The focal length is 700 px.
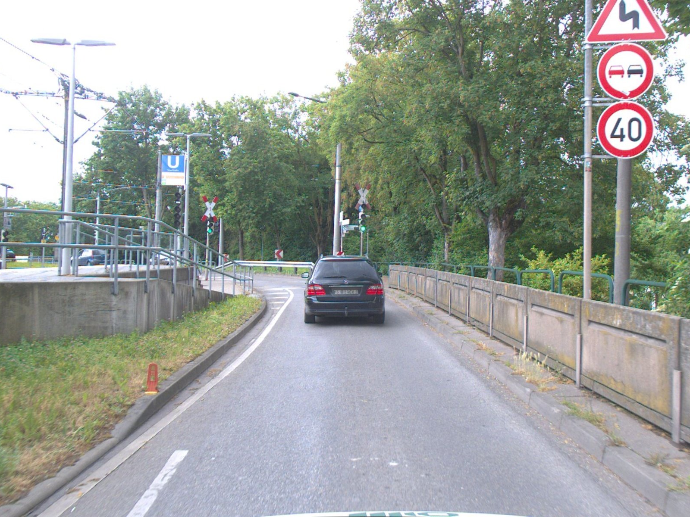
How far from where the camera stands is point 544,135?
67.3 ft

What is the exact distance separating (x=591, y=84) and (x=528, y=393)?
3.24m

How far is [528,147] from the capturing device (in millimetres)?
20786

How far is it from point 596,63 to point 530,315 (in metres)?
3.30

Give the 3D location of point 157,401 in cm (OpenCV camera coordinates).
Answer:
(-176, 128, 663)

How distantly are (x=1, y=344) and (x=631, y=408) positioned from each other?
7288mm

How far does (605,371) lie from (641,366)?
861 mm

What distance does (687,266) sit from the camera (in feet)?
29.4

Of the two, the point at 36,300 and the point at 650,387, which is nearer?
the point at 650,387

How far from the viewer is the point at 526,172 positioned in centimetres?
2033

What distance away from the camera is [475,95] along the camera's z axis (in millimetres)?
20009

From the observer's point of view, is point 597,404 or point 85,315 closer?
point 597,404

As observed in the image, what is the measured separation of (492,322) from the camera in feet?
38.2

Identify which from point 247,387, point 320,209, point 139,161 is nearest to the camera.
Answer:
point 247,387

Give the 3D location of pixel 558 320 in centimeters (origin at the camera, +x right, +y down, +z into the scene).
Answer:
(252, 70, 816)

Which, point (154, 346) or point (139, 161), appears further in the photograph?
point (139, 161)

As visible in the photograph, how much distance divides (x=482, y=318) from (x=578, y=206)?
9795 millimetres

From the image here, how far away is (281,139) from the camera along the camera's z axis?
51.9 metres

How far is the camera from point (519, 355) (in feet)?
27.5

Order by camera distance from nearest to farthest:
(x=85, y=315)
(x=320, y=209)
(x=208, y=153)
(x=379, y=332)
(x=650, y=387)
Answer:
(x=650, y=387), (x=85, y=315), (x=379, y=332), (x=208, y=153), (x=320, y=209)

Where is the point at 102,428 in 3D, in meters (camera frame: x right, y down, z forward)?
(-1.98, 1.32, 5.76)

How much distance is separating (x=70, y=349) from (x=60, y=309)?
4.41 feet

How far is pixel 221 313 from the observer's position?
47.8ft
